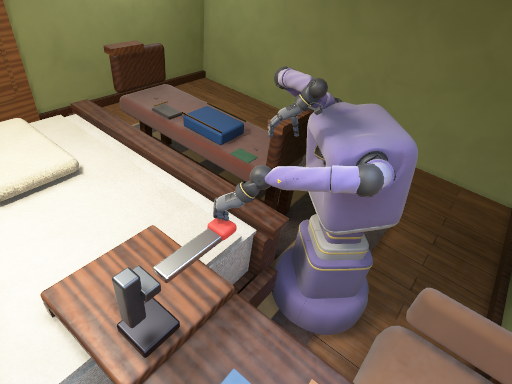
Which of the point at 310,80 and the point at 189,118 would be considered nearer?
the point at 310,80

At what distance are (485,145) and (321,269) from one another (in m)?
2.295

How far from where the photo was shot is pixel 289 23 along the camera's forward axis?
3605mm

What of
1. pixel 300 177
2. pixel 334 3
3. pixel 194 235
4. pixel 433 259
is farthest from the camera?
pixel 334 3

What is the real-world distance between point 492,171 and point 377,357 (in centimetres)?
250.2

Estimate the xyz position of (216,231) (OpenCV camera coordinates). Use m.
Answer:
(-0.122, 0.122, 1.031)

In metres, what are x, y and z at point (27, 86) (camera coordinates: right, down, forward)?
(-2.018, -0.932, 2.959)

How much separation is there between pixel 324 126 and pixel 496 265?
6.605 feet

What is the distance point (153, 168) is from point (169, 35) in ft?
9.144

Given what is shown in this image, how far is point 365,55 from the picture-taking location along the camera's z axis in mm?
3265

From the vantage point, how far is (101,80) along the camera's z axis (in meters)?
3.582

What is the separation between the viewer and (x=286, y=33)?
3677mm

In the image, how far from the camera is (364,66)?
10.880ft

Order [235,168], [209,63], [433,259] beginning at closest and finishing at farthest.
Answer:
[235,168]
[433,259]
[209,63]

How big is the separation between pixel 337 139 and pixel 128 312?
915 millimetres

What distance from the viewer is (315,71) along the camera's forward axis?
3.661 m

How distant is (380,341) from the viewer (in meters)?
1.414

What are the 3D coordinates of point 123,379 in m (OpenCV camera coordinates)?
(-0.348, 0.493, 0.880)

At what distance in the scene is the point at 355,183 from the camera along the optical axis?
881mm

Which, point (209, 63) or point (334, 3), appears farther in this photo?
point (209, 63)

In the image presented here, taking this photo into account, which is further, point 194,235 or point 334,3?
point 334,3

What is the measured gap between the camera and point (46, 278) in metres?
1.218

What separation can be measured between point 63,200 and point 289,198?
148.2 centimetres
